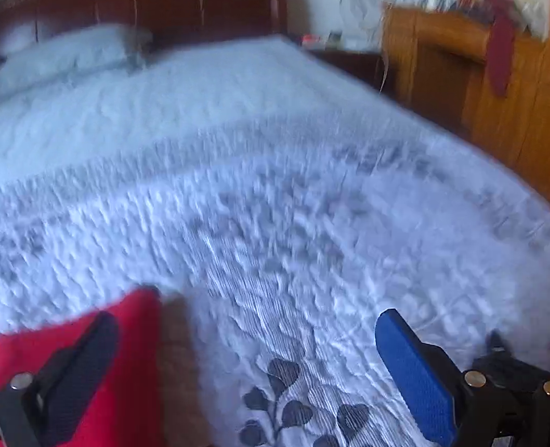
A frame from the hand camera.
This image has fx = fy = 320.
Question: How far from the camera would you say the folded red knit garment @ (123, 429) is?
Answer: around 0.140 m

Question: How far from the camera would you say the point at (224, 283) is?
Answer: around 0.291 m

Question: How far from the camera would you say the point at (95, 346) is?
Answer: around 0.084 m

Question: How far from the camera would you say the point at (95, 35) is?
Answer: around 0.984 m

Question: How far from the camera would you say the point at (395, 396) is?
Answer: around 0.198 m

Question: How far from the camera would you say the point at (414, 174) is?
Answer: around 0.435 m

